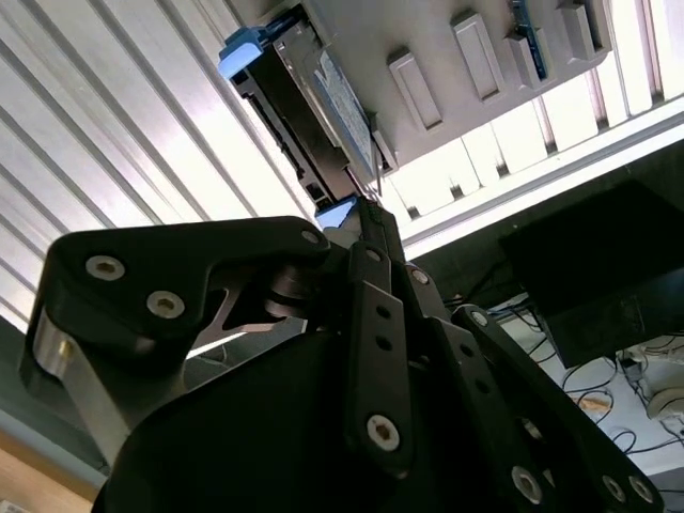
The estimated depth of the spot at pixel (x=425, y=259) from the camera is 129.7 cm.
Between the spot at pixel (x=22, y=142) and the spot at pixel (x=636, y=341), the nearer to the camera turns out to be the spot at pixel (x=22, y=142).
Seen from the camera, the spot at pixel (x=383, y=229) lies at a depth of 13.9 cm.
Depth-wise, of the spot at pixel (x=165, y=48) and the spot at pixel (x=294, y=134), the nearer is the spot at pixel (x=294, y=134).
